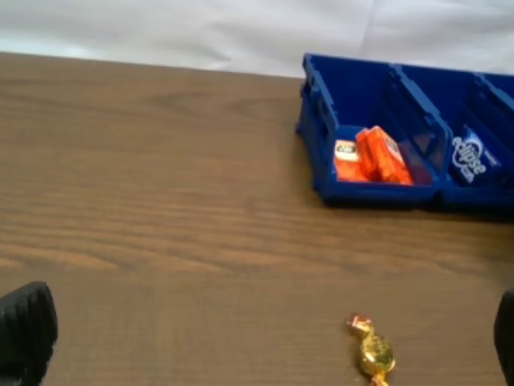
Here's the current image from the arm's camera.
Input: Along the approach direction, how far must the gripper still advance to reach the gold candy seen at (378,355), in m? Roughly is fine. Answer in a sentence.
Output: The axial distance from the jaws to the gold candy seen at (378,355) is 0.12 meters.
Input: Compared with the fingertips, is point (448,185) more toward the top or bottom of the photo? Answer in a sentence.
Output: Point (448,185) is closer to the top edge than the fingertips.
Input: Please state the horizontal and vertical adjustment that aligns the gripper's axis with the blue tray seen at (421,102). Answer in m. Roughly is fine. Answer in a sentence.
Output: The in-plane displacement from the gripper axis to the blue tray seen at (421,102) amounts to 0.12 meters right and 0.07 meters down.
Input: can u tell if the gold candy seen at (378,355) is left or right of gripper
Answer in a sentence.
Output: To bring the tool in line with the gold candy seen at (378,355), nudge it right.
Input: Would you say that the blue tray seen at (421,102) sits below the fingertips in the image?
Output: No.
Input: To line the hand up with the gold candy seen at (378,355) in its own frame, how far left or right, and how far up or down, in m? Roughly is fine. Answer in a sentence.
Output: The sideways and vertical offset from the gripper's axis to the gold candy seen at (378,355) is 0.06 meters right and 0.16 meters down.
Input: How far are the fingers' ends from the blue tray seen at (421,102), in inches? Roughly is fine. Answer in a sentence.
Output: Measured at the fingertips, my distance to the blue tray seen at (421,102) is 14 inches.
